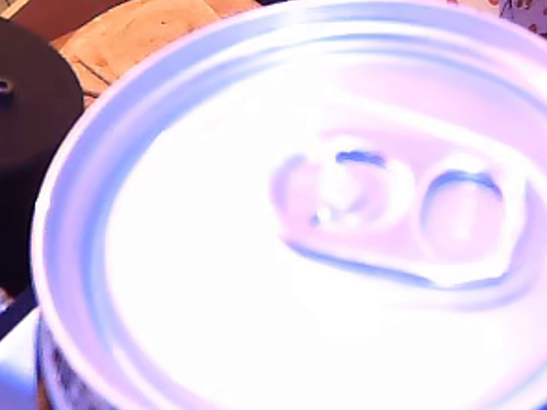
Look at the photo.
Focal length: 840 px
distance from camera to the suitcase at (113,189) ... suitcase not visible
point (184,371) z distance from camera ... 7.6 cm
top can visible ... yes
